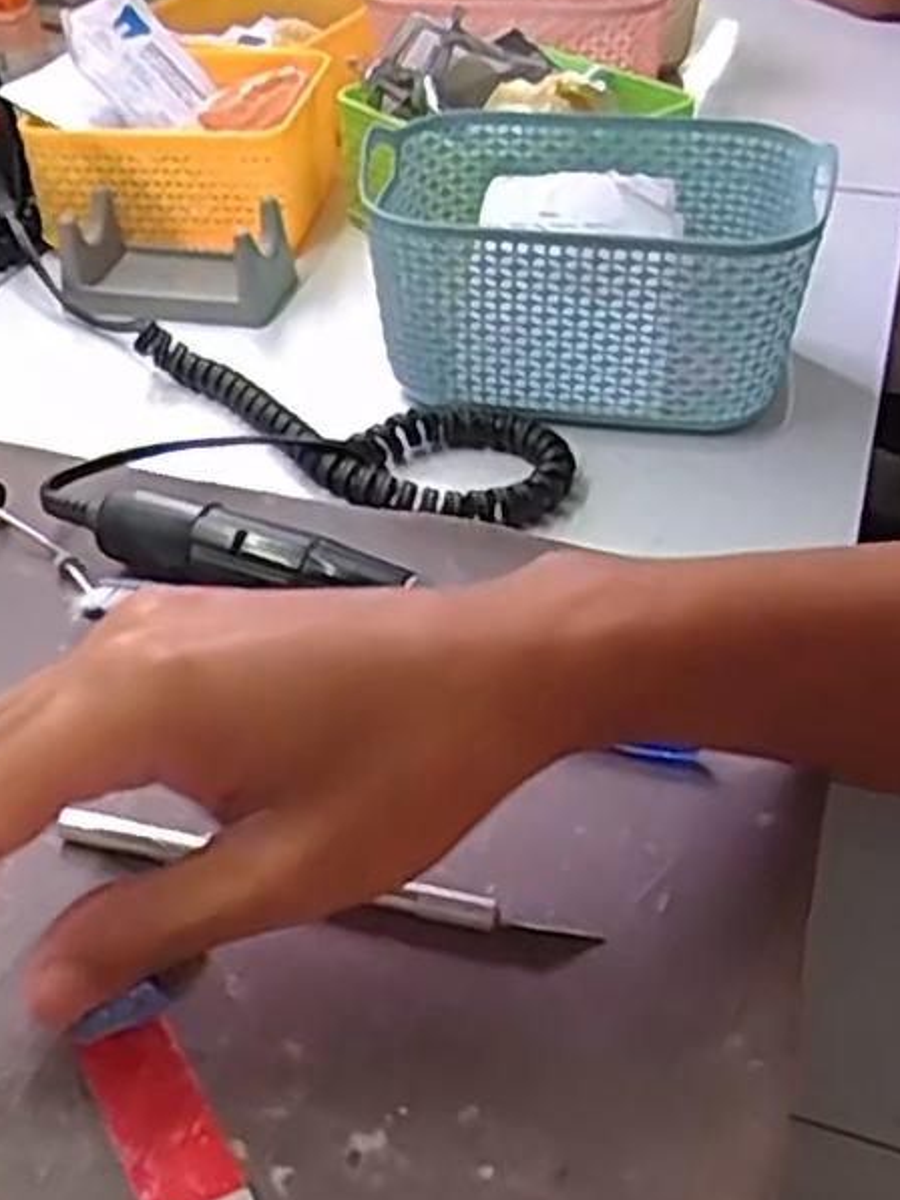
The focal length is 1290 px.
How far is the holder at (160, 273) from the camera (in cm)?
58.6
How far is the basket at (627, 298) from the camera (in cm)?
50.8
